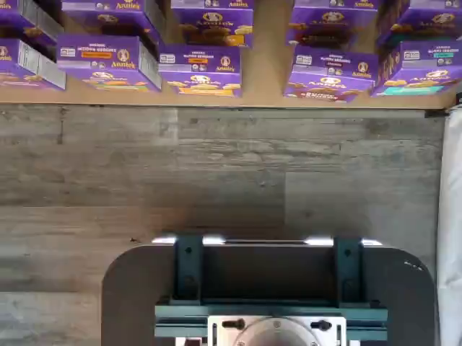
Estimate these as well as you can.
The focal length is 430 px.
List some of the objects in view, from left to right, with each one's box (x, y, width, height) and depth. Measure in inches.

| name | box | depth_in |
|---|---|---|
| purple snack box | [0, 39, 66, 51] | 29.6 |
| wooden shelf | [0, 0, 455, 109] | 35.6 |
| purple snack box | [57, 35, 105, 57] | 28.2 |
| purple snack box | [62, 0, 104, 47] | 29.1 |
| purple snack box | [159, 45, 82, 52] | 28.3 |
| purple snack box | [171, 0, 83, 47] | 30.4 |
| purple snack box | [284, 45, 94, 57] | 28.0 |
| purple snack box | [287, 0, 93, 45] | 29.7 |
| purple snack box | [372, 40, 90, 56] | 28.1 |
| purple snack box | [377, 0, 85, 45] | 28.6 |

